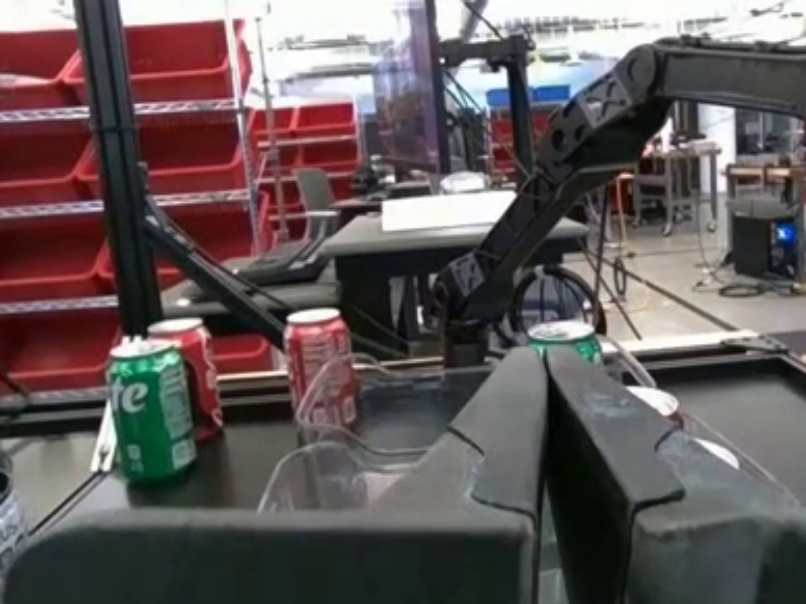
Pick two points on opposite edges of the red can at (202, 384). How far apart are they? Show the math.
Actual size ≈ 13.7 cm
Edge pixels: (173, 319), (222, 430)
Size in pixels = √((222 − 173)² + (430 − 319)²) = 121 px
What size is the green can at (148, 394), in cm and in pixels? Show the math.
Actual size ≈ 13.4 cm
Edge pixels: (140, 339), (161, 479)
Size in pixels = √((161 − 140)² + (479 − 339)²) = 142 px
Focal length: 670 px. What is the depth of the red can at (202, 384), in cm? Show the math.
Distance from the camera = focal length × actual size ÷ size in pixels = 670 × 13.7 ÷ 121 = 75.9 cm
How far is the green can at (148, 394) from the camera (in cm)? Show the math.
Distance from the camera = focal length × actual size ÷ size in pixels = 670 × 13.4 ÷ 142 = 63.2 cm
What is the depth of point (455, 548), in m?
0.034
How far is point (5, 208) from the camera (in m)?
2.340
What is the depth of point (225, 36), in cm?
250.6
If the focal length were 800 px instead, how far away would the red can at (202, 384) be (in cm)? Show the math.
Distance from the camera = focal length × actual size ÷ size in pixels = 800 × 13.7 ÷ 121 = 90.6 cm
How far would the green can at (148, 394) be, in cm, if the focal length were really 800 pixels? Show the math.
Distance from the camera = focal length × actual size ÷ size in pixels = 800 × 13.4 ÷ 142 = 75.5 cm
